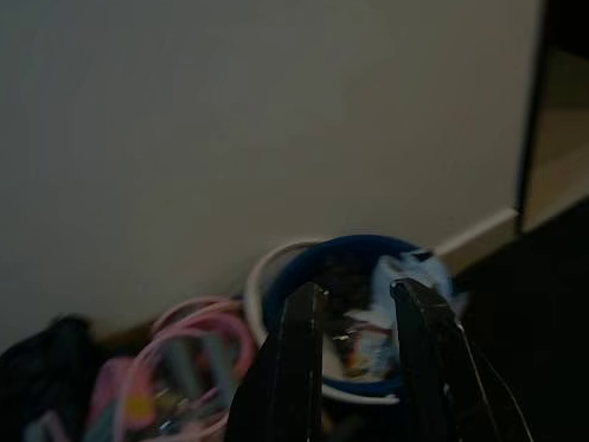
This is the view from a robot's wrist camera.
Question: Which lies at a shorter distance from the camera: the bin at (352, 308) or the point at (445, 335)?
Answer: The point at (445, 335)

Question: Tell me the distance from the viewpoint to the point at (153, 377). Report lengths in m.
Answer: 0.730 meters

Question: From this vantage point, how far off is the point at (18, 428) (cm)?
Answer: 68.3 centimeters

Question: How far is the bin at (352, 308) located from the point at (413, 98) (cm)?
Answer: 36.8 centimeters

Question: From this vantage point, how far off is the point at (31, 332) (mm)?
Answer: 702 millimeters

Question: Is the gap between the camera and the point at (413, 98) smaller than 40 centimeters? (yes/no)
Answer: No

